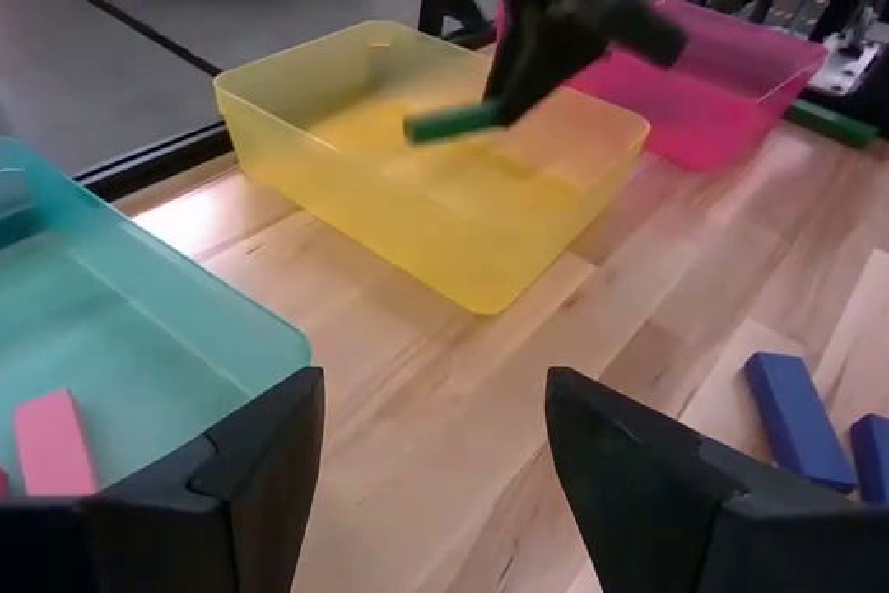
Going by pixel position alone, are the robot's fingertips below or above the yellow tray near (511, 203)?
Below

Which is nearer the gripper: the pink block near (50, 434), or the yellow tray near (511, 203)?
The pink block

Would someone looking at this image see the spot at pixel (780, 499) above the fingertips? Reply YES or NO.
NO

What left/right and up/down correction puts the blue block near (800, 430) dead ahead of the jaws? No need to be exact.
Right by 0.19 m and down by 0.09 m

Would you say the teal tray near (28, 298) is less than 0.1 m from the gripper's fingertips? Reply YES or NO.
NO

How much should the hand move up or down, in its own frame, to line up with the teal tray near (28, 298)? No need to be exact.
Down by 0.05 m

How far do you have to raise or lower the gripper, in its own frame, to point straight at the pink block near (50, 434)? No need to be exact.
Down by 0.08 m

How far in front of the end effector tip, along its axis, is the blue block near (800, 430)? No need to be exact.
0.12 m

